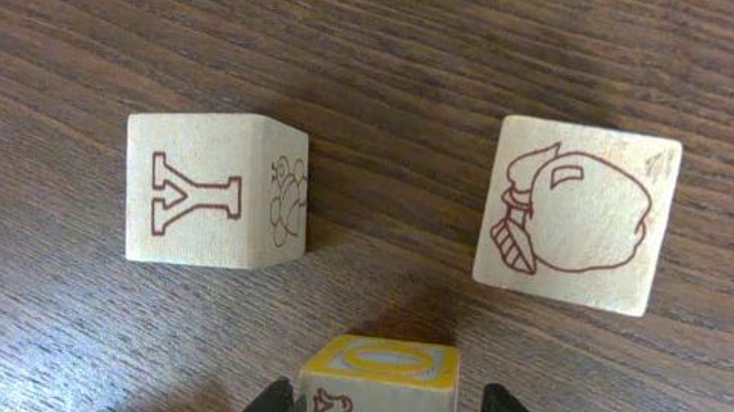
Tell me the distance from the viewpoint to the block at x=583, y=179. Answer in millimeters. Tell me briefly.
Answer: Around 84 mm.
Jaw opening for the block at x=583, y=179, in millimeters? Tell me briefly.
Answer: My estimate is 29 mm.
